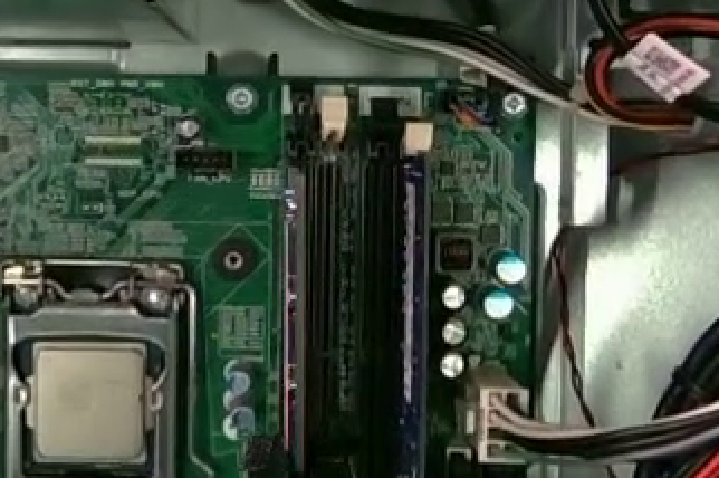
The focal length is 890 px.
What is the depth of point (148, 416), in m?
0.234
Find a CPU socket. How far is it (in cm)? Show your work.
Position in the image: (90, 324)
Opposite edges: (7, 385), (181, 385)
Span in the image = 181 - 7 = 174 px
True span ≈ 4.6 cm
Distance from the camera = focal length * true span / span in the image = 890 * 4.6 / 174 = 23.5 cm
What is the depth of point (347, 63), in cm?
24.4
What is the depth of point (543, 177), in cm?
24.4
